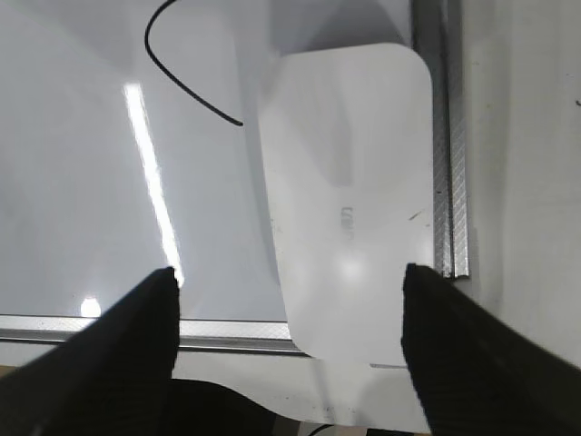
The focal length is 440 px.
Q1. What's the 3D distance the surface at (x=171, y=136) to the surface at (x=553, y=69)?
(1) 16.1 centimeters
(2) 27.5 centimeters
A1. 1

Q2. Give me the depth of the surface at (x=254, y=289).
(1) 22.8 centimeters
(2) 2.8 centimeters
(3) 5.7 centimeters
(4) 11.4 centimeters
A2. 1

Q3. How far from the surface at (x=428, y=219) is the surface at (x=254, y=289)?
(1) 6.9 centimeters
(2) 10.4 centimeters
A3. 2

Q4. How far from the surface at (x=369, y=106) is the surface at (x=371, y=340)?
(1) 9.7 centimeters
(2) 17.8 centimeters
A4. 1

Q5. Depth reading at the surface at (x=428, y=219)?
(1) 30.0 centimeters
(2) 15.9 centimeters
(3) 8.4 centimeters
A5. 2

Q6. How far is the surface at (x=61, y=279) from where the picture was taken?
(1) 47.3 centimeters
(2) 25.9 centimeters
A6. 2

